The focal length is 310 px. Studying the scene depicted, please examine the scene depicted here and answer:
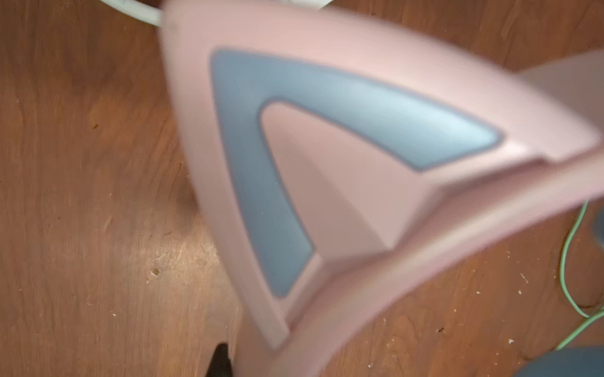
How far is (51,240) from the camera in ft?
0.54

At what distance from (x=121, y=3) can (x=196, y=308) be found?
0.589 ft

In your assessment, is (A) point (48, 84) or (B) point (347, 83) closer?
(B) point (347, 83)

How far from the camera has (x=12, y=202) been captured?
15.1 centimetres

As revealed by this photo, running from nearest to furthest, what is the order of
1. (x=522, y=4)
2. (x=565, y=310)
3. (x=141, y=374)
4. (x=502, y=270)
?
(x=141, y=374) → (x=522, y=4) → (x=502, y=270) → (x=565, y=310)

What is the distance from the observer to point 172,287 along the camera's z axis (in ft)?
0.67

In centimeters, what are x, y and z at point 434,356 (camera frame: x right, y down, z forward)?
(12.4, 15.1, 33.9)

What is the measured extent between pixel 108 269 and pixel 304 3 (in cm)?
18.0

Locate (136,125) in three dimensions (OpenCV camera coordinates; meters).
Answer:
(-0.096, -0.034, 0.167)

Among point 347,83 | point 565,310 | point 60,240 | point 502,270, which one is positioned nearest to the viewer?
point 347,83

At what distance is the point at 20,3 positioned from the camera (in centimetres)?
13.0

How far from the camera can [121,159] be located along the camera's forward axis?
0.17 meters

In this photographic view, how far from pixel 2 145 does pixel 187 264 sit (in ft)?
0.40

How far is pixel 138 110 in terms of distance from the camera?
16.6 cm

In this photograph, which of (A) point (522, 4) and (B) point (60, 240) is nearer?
(B) point (60, 240)

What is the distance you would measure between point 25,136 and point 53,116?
0.02 meters

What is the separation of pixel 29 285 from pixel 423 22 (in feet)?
0.97

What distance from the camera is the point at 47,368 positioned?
18.3cm

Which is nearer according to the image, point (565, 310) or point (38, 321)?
point (38, 321)

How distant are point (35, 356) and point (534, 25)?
41.5 centimetres

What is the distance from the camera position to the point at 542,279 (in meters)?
0.37

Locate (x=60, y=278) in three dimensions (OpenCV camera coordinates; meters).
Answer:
(-0.146, 0.051, 0.172)

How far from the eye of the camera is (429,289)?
30.8 centimetres
